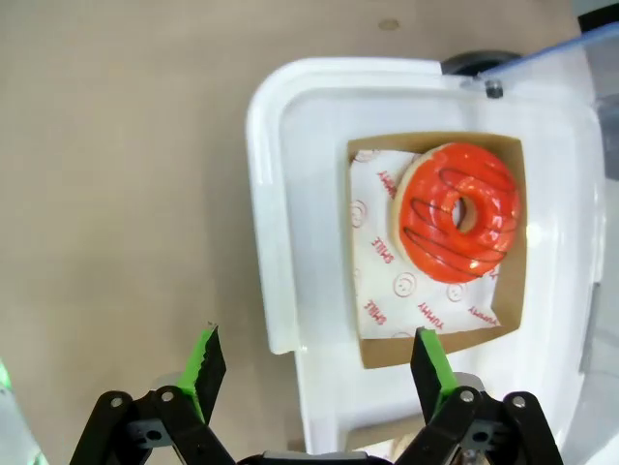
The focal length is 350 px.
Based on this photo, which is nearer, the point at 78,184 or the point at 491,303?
the point at 78,184

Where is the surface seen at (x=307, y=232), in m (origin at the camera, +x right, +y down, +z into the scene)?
(-0.002, -0.005, 0.225)

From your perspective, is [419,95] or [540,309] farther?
[540,309]

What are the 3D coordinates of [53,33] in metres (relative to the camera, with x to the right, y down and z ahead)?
(-0.200, -0.161, 0.184)

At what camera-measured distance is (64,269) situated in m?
0.211

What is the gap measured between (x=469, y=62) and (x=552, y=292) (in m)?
0.222

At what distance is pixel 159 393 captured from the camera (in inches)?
3.68

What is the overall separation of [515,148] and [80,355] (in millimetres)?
357

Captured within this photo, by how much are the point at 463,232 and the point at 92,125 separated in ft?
0.864

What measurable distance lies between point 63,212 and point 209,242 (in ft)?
0.372

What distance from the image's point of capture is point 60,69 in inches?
7.50

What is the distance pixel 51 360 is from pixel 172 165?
190 millimetres

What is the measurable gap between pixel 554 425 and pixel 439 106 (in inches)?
14.65

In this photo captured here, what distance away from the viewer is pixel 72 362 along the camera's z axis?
0.220 meters

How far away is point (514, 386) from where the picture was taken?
10.91 inches

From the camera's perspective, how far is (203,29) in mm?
204

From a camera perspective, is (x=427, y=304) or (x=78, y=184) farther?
(x=427, y=304)

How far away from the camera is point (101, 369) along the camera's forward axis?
0.737 feet

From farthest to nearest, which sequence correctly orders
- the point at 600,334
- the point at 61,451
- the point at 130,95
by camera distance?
1. the point at 600,334
2. the point at 61,451
3. the point at 130,95

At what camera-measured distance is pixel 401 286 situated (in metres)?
0.242

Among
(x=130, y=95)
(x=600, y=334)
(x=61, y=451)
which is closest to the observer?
(x=130, y=95)

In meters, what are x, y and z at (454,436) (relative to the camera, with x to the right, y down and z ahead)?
(0.036, 0.049, 0.073)

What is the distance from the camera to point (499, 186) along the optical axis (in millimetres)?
203
